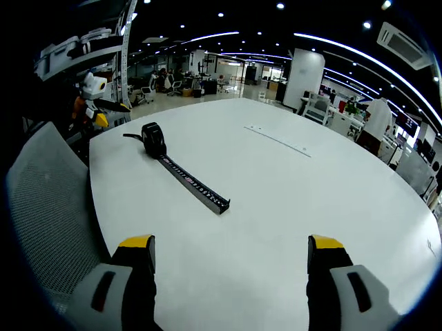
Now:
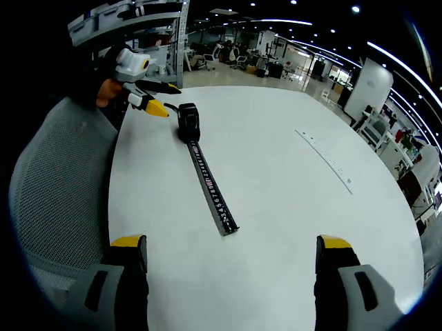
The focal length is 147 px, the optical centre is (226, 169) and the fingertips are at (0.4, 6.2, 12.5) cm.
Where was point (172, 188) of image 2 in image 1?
[158, 195]
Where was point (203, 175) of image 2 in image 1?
[181, 176]
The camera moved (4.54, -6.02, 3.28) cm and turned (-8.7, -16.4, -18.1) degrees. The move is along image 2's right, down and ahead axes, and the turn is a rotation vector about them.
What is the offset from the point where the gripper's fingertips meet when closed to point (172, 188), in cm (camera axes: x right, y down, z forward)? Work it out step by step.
Same point in image 1: (158, 195)
Lens distortion: too large to triangulate
Depth ≈ 26.6 cm
Right of the camera ≈ -10.4 cm
Down from the camera ≈ 3.7 cm
Offset = (right, down, depth) - fingertips = (-10.4, 3.7, 26.6) - (0.4, 6.2, 12.5) = (-10.8, -2.5, 14.1) cm
Between the fingers? no
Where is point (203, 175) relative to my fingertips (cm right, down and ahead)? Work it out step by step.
Same point in image 1: (181, 176)
Lens distortion: small
With the camera's turn undone = (181, 176) rotated by (8.7, 16.4, 18.1) degrees = (227, 147)
Shift in y = 147 - 175 = -28 px
Pixels from centre = 147 - 169 = -22 px
Depth = (focal length × move down - pixels from centre × move ahead) / shift = (147 × (-6.02) - (-22) × 3.28) / (-28) = (-884.94 - (-72.16)) / (-28) = -812.78 / (-28) = 29.0 cm
Right of the camera = (x - centre x) × depth / focal length = (203 - 226) × 29.0 / 147 = -4.5 cm
Down from the camera = (y - centre y) × depth / focal length = (175 - 169) × 29.0 / 147 = 1.2 cm
Offset = (right, down, depth) - fingertips = (-4.5, 1.2, 29.0) - (0.4, 6.2, 12.5) = (-4.9, -5.0, 16.5) cm
Between the fingers? no
